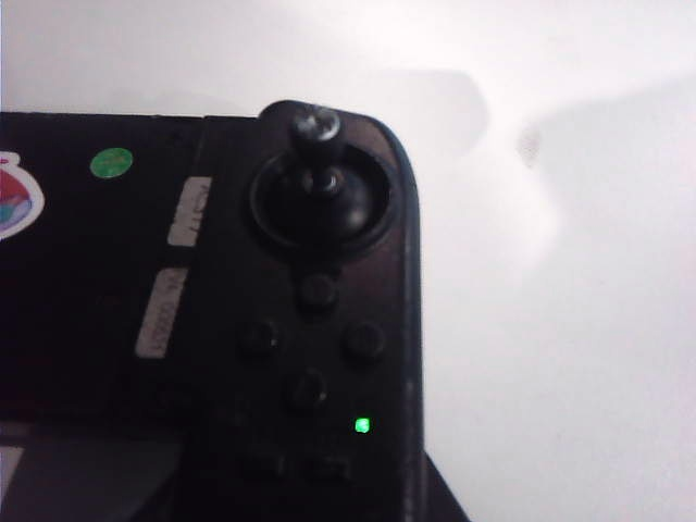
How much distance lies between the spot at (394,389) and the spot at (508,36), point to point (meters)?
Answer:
About 0.165 meters
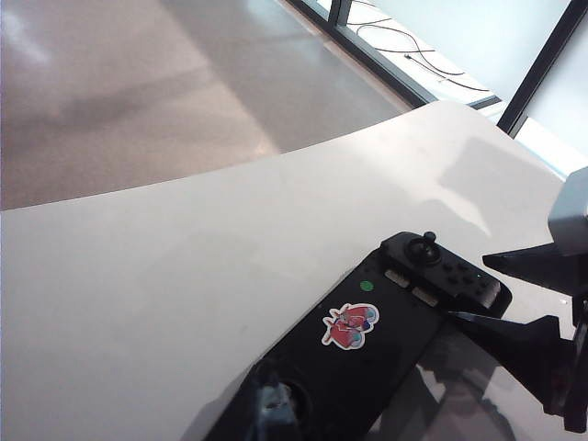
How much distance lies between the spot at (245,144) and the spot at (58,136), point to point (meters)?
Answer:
About 0.620 meters
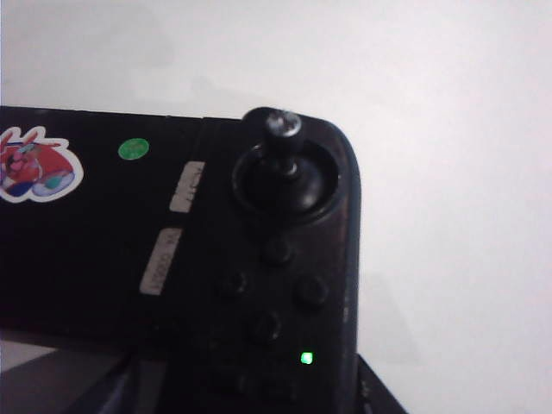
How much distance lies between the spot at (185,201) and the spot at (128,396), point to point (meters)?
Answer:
About 0.051 meters
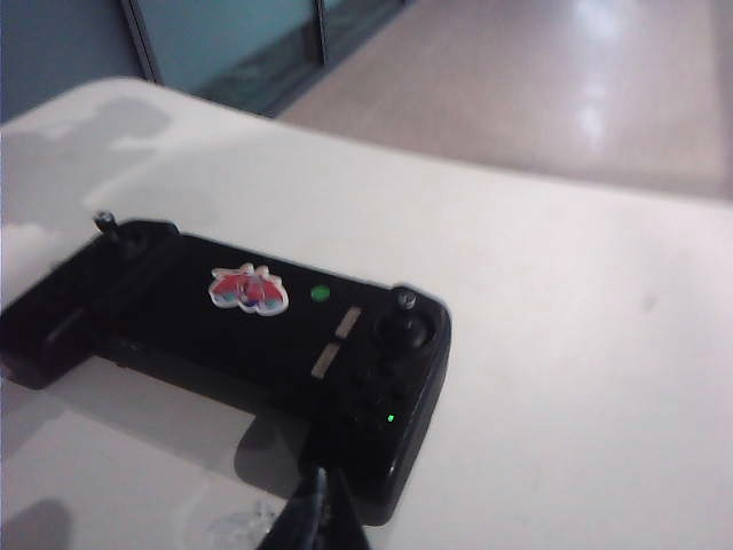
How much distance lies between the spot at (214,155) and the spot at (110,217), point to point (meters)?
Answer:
About 0.170 meters
